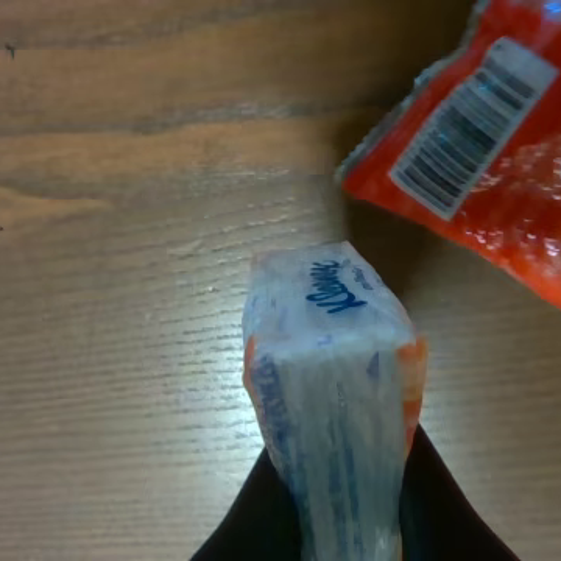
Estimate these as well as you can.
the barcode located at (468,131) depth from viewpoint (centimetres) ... 12.2
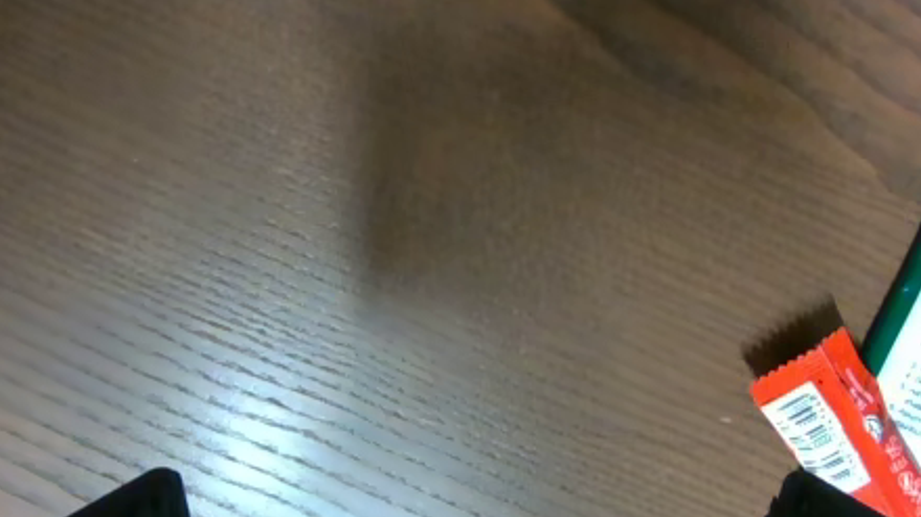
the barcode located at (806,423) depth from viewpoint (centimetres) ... 19.2
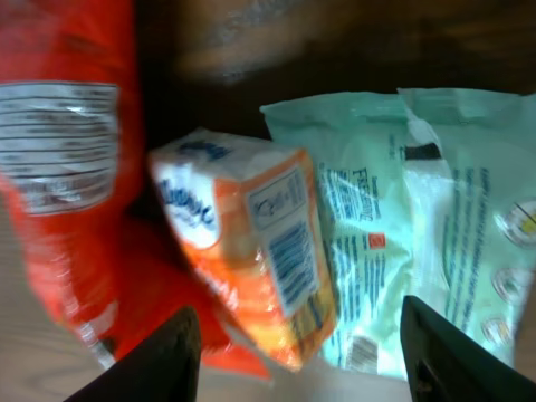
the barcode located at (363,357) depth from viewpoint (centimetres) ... 14.1
